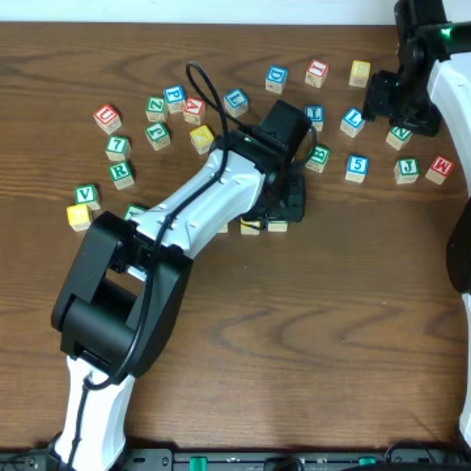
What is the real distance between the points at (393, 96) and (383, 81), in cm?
3.4
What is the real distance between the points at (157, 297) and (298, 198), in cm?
37.9
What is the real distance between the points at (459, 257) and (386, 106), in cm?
30.6
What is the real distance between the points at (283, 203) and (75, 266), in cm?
36.9
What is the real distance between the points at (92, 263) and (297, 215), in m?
0.379
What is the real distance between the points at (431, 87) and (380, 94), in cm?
17.1
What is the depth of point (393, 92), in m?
0.828
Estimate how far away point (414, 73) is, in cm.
70.3
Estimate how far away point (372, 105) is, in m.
0.843
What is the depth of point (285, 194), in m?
0.809
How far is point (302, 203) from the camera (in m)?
0.824
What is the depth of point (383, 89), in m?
0.847
